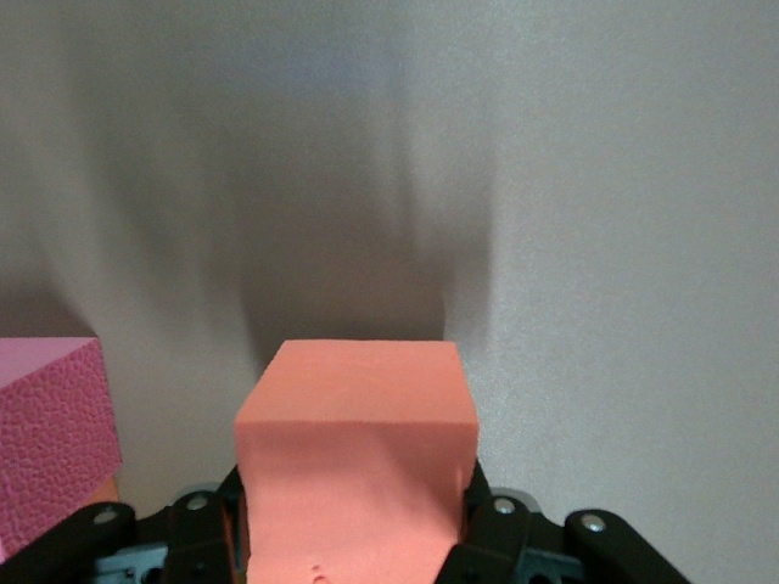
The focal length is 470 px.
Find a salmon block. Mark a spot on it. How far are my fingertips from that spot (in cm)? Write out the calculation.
Where the fingertips would meet: pixel (363, 475), depth ≈ 16.4 cm
Salmon block: pixel (358, 431), depth ≈ 11.6 cm
Ahead = object depth - fingertip depth = 11.6 - 16.4 = -4.8 cm
Right of the fingertips ≈ 0.2 cm
Down from the fingertips ≈ -2.9 cm
Distance = sqrt(ahead^2 + right^2 + down^2) = sqrt((-4.8)^2 + 0.2^2 + (-2.9)^2) = 5.6 cm
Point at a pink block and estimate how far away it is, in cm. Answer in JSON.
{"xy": [57, 431], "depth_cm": 16.7}
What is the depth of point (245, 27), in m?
0.16
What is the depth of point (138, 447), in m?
0.20
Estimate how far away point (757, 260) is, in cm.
17.3
